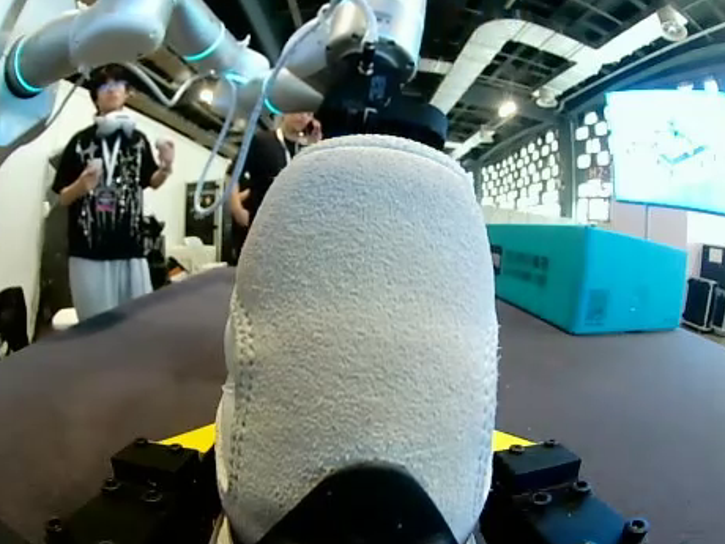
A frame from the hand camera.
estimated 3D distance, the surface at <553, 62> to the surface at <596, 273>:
607.1 cm
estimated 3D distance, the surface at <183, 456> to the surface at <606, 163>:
670.1 cm
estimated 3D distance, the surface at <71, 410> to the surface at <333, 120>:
30.1 cm
